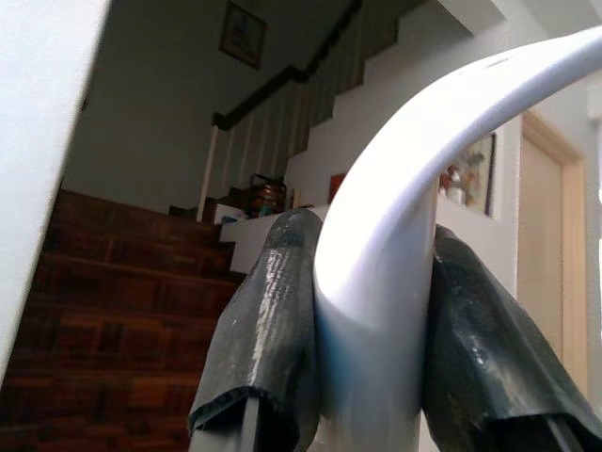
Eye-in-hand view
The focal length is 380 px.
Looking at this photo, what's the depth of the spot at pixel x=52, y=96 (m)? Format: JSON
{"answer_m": 0.660}

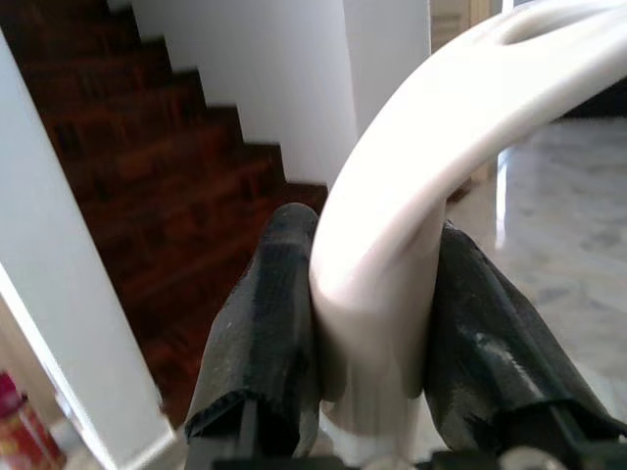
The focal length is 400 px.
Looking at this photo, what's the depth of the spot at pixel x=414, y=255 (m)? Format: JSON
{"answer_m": 0.054}

